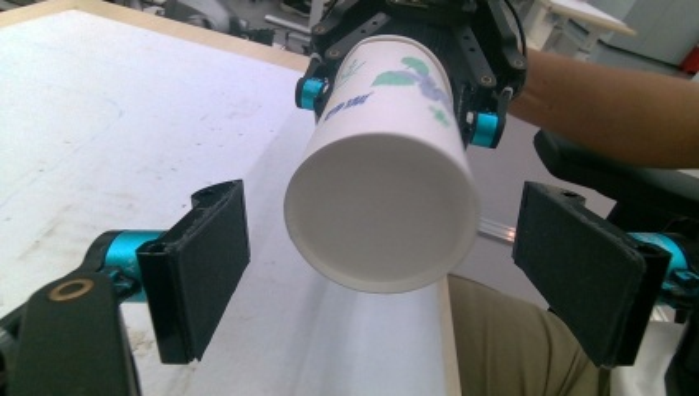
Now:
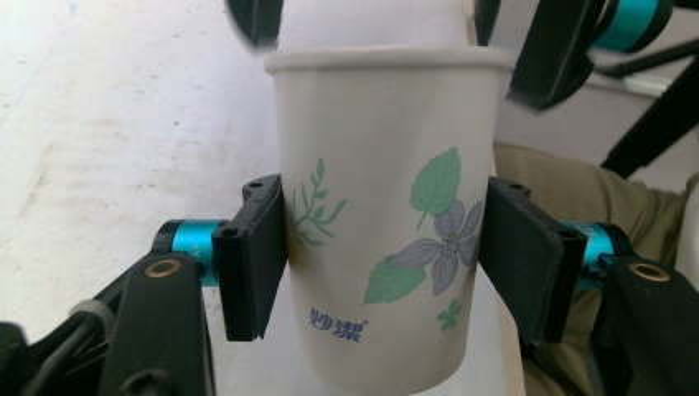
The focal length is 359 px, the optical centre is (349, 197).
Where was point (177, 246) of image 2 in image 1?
on the gripper
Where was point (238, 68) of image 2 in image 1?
[244, 174]
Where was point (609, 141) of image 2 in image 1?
hidden
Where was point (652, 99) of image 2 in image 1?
hidden
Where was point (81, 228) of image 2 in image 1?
hidden
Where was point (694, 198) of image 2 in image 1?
hidden
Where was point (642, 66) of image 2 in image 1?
hidden
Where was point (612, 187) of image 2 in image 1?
[552, 325]
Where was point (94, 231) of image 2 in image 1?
hidden
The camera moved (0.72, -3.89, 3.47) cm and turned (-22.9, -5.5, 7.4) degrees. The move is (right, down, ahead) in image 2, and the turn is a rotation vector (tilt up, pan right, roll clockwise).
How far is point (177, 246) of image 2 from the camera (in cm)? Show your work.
Same point in image 1: it moves with the camera, so can't triangulate
Depth ~ 7.8 cm
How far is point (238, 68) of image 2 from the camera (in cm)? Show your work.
Same point in image 1: (244, 174)
Lens distortion: small
Corrected for the turn = (244, 174) rotated by (22.9, 5.5, -7.4) degrees = (260, 34)
Parallax in y = 34 - 68 = -34 px
Pixels from centre = 34 - 197 = -163 px
Depth = (focal length * move down - pixels from centre * move ahead) / parallax = (359 * (-3.89) - (-163) * 3.47) / (-34) = (-1396.51 - (-565.61)) / (-34) = -830.9 / (-34) = 24.4 cm
